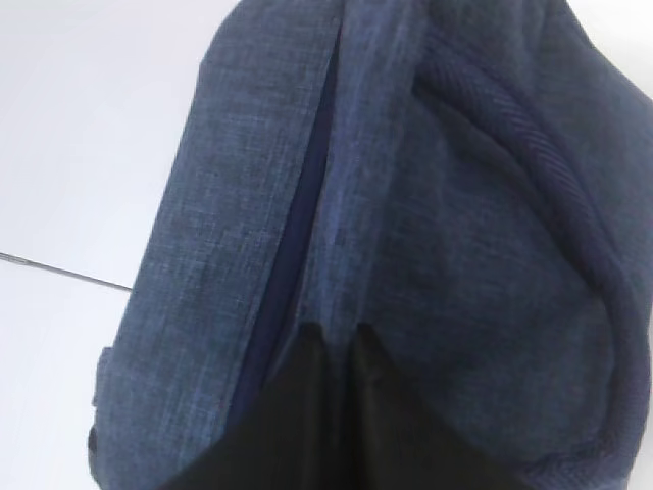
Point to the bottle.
The camera can't see the bottle from here.
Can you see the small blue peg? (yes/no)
no
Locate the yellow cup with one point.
There isn't a yellow cup in this view.
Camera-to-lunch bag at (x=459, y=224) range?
12.8 centimeters
